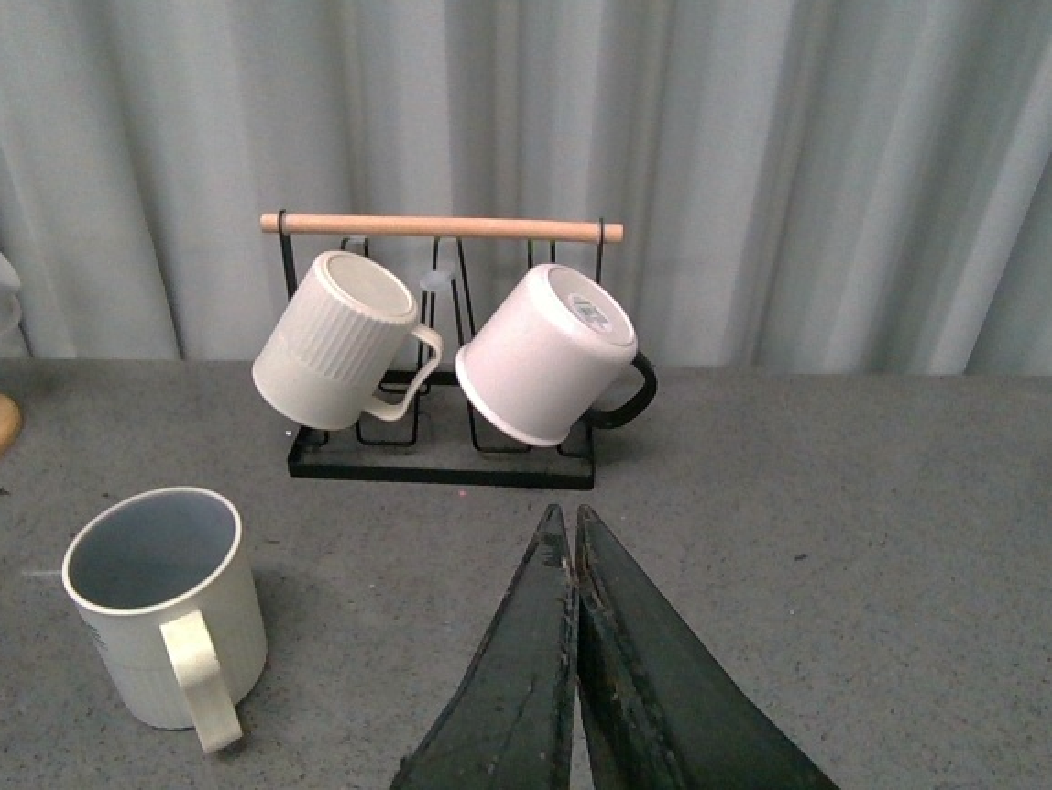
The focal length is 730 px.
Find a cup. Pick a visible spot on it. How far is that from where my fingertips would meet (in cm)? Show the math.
Where the fingertips would meet: pixel (547, 523), depth ≈ 10.0 cm
Cup: pixel (156, 578), depth ≈ 40.0 cm
Ahead = object depth - fingertip depth = 40.0 - 10.0 = 30.0 cm
Right of the fingertips ≈ -19.2 cm
Down from the fingertips ≈ 9.8 cm
Straight-line distance = √(ahead² + right² + down²) = √(30.0² + (-19.2)² + 9.8²) = 36.9 cm
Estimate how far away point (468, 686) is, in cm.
6.6
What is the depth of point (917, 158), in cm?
58.6
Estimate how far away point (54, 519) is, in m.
0.501
